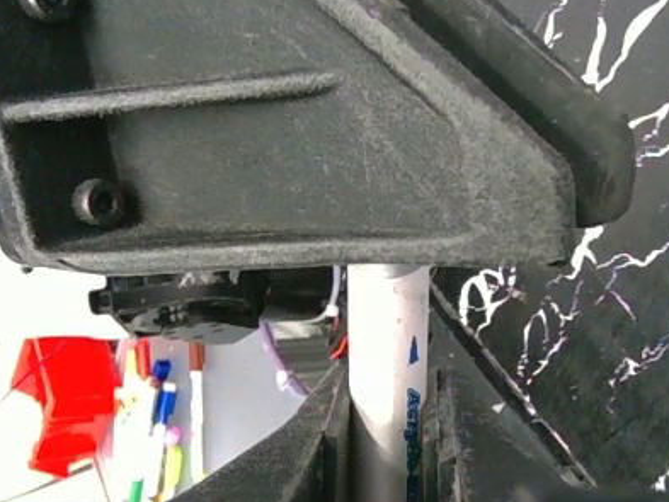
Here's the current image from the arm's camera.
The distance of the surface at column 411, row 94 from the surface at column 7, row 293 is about 36.2 cm.
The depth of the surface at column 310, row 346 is 52.4 cm.
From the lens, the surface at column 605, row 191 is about 9.5 cm away.
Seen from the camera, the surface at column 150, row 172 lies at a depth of 11.7 cm.
